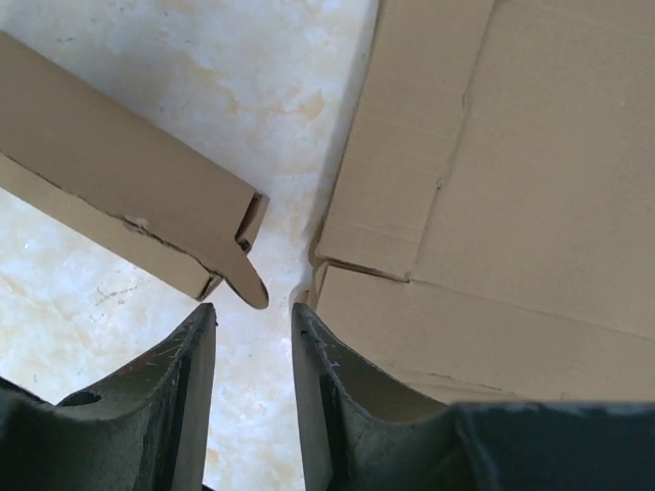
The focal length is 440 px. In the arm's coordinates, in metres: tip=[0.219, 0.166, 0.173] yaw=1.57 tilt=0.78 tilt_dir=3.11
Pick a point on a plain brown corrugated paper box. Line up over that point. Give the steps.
Plain brown corrugated paper box: at (508, 285)
Going straight down, the gripper lands at: (250, 256)
Offset right in the image: about 0.170 m
Offset up in the image: about -0.017 m
Image right, in the arm's axes = (cos(yaw), sin(yaw)) = (cos(1.57), sin(1.57)) = (0.001, 1.000)
Image up, in the arm's axes = (-sin(yaw), cos(yaw)) = (-1.000, 0.001)
Move = offset right * image right + offset up * image up = 0.170 * (0.001, 1.000) + (-0.017) * (-1.000, 0.001) = (0.017, 0.170) m
Goal = tip + move = (0.219, 0.166) + (0.017, 0.170) = (0.236, 0.336) m
Distance to move = sqrt(0.017^2 + 0.170^2) = 0.171 m
Lined up before the move (within 0.02 m)? 0.171 >= 0.02, so no
